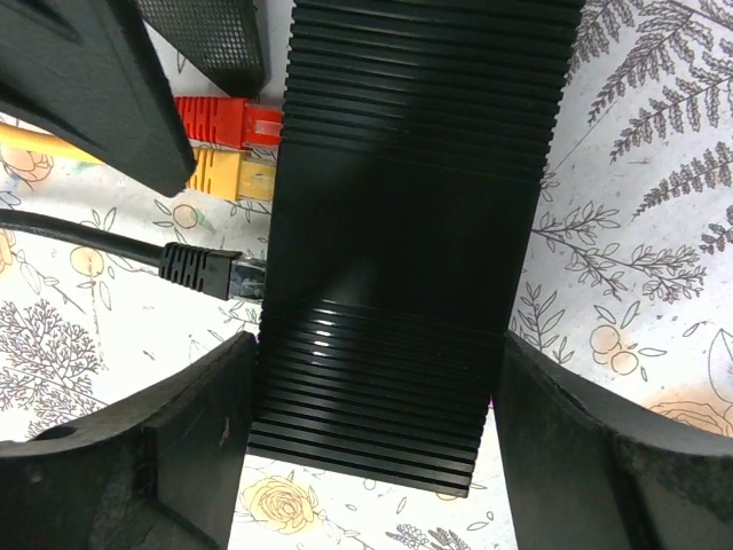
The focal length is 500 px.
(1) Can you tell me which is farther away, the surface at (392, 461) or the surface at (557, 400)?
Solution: surface at (392, 461)
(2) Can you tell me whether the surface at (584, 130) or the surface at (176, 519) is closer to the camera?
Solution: surface at (176, 519)
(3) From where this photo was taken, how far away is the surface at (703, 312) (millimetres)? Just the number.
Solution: 147
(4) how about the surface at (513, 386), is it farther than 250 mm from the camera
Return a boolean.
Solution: False
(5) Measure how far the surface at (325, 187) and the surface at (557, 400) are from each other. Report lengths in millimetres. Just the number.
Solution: 72
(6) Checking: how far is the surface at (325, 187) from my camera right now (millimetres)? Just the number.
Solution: 123
